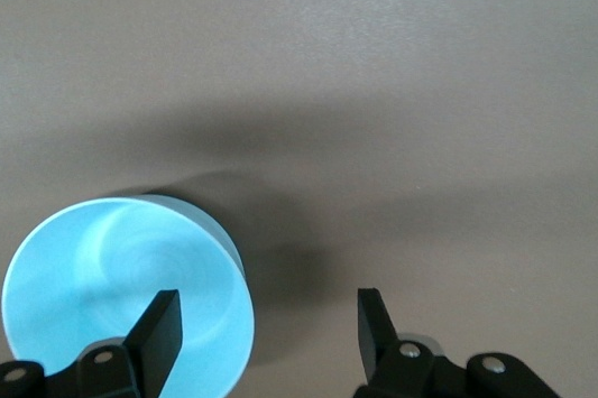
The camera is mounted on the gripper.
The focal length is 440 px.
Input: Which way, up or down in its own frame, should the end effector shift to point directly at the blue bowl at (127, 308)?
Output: down
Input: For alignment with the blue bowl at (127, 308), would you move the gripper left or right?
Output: left
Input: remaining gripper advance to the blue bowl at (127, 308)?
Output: about 80 millimetres
